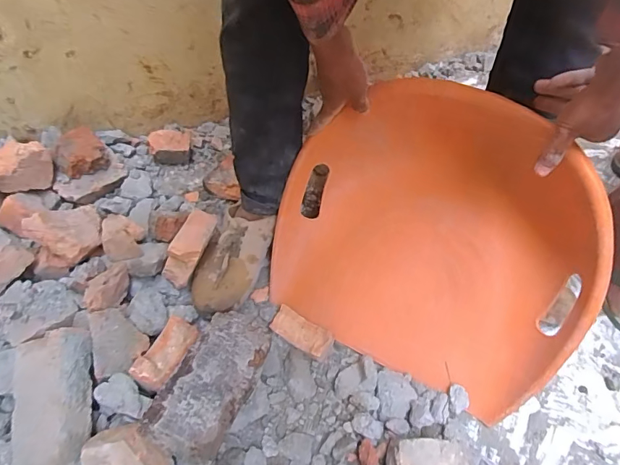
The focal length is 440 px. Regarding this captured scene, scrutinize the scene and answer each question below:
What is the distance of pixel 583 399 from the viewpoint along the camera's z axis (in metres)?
0.61

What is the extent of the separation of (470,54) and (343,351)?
0.84 metres

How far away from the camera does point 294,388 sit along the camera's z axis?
595 mm

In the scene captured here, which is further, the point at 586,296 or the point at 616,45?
the point at 586,296

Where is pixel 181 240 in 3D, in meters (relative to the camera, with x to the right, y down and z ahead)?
(-0.183, 0.012, 0.647)

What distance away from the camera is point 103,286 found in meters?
0.62

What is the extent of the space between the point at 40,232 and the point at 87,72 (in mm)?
289

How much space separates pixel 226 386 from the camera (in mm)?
519

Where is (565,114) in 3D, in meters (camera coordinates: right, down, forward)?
(0.263, -0.121, 0.435)

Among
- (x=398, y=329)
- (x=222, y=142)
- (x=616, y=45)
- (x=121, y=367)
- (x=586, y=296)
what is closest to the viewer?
(x=616, y=45)

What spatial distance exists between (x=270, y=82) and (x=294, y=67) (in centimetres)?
3.6

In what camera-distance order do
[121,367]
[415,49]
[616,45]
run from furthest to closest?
[415,49]
[121,367]
[616,45]

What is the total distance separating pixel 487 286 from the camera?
0.61 metres

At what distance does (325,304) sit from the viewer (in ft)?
2.18

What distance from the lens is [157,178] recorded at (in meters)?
0.84

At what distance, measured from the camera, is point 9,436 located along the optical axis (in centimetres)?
57.2

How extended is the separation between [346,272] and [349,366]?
139mm

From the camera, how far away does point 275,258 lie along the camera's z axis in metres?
0.69

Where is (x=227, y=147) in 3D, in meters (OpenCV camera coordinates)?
(-0.163, -0.170, 0.899)

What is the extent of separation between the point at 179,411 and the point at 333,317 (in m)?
0.26

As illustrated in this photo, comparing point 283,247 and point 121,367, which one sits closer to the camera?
point 121,367

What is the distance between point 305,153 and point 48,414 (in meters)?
0.47
